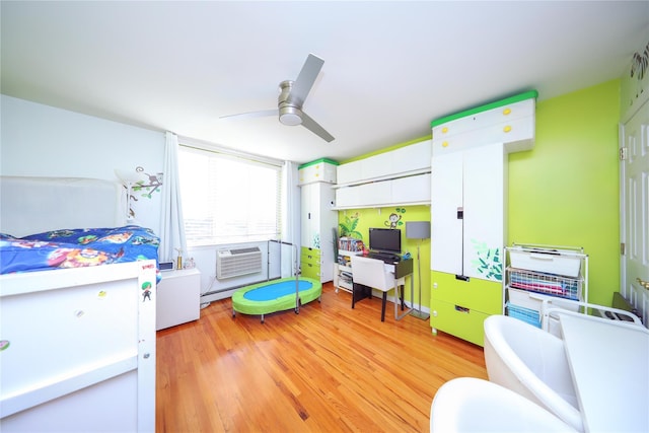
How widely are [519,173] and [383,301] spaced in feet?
6.63

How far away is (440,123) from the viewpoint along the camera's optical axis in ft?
7.33

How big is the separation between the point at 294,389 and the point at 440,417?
1.29 meters

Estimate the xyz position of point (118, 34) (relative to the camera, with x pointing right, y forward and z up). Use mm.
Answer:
(-1300, 1271, 1144)

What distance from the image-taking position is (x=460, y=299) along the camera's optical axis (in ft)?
6.90

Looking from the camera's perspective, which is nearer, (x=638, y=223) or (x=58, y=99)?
(x=638, y=223)

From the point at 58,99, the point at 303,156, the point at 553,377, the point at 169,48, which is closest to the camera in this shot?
the point at 553,377

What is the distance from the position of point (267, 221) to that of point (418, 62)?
10.4ft

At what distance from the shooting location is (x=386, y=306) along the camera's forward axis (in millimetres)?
2967

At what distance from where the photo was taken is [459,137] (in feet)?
6.93

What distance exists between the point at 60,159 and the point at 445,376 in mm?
4229

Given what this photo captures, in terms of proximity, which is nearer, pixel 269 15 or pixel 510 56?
pixel 269 15

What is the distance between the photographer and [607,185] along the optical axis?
1.69 metres

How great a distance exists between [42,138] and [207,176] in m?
1.51

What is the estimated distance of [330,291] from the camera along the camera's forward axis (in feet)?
11.8

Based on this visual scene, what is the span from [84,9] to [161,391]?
2508 mm

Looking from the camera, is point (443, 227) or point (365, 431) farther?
point (443, 227)

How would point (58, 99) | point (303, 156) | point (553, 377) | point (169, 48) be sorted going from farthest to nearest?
point (303, 156), point (58, 99), point (169, 48), point (553, 377)

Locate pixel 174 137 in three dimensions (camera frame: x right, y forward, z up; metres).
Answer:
(-2.01, 2.71, 1.06)

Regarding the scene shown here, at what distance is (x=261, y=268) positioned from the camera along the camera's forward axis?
362cm

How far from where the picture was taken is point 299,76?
4.46ft

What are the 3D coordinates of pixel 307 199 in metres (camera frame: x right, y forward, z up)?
(-0.33, 3.93, 0.34)

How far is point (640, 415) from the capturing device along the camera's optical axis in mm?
629
